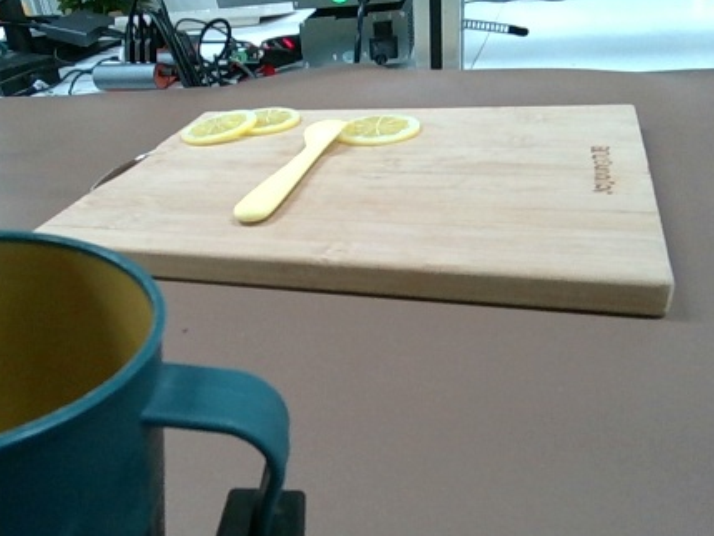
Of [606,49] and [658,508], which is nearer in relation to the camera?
[658,508]

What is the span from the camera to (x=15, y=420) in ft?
0.49

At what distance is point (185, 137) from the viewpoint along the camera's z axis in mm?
481

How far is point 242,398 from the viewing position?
119 millimetres

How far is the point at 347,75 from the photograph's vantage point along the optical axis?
24.39 inches

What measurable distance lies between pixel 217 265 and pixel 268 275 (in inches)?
1.09

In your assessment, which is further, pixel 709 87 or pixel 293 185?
pixel 709 87

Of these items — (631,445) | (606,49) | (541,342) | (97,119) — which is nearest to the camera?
(631,445)

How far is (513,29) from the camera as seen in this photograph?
0.84 meters

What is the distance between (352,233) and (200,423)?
218mm

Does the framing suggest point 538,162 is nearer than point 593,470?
No

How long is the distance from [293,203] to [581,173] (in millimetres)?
158

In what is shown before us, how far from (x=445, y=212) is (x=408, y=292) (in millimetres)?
60

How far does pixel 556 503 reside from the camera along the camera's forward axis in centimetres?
19.3

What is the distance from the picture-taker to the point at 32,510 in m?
0.09

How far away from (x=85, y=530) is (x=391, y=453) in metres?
0.13

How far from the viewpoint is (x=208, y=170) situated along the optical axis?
423 mm

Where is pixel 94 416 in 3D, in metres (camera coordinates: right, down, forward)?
(-0.041, 0.023, 0.097)

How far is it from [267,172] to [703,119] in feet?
0.99

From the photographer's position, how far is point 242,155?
1.445 ft

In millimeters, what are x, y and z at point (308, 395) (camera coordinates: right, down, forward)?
(-19, 49, 245)

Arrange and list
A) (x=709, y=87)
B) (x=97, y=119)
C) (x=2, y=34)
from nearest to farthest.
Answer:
(x=709, y=87)
(x=97, y=119)
(x=2, y=34)

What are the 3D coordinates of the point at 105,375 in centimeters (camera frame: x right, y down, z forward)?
(-5.8, 2.5, 14.4)
